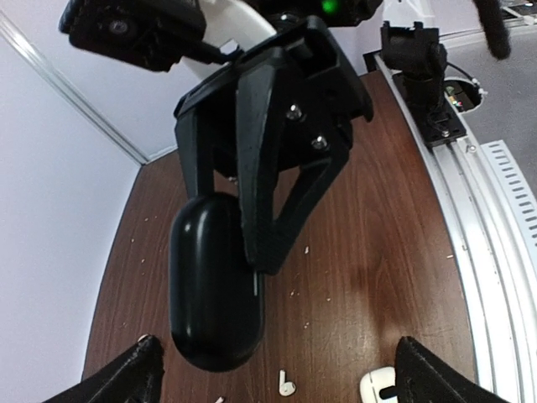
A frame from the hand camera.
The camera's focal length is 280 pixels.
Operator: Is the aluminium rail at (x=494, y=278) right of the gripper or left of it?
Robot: right
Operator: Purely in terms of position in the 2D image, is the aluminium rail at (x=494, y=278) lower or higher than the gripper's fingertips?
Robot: higher
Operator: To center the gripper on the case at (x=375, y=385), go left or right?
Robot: right
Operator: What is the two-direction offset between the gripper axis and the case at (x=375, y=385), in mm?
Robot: right: 95 millimeters / down: 163 millimeters
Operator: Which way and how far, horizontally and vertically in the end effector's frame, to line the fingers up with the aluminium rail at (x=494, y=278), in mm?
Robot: right: 236 millimeters / down: 79 millimeters
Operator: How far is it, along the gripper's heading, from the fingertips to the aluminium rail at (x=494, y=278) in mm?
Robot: 126 millimeters
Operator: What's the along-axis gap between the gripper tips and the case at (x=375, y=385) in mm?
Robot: 75 millimeters
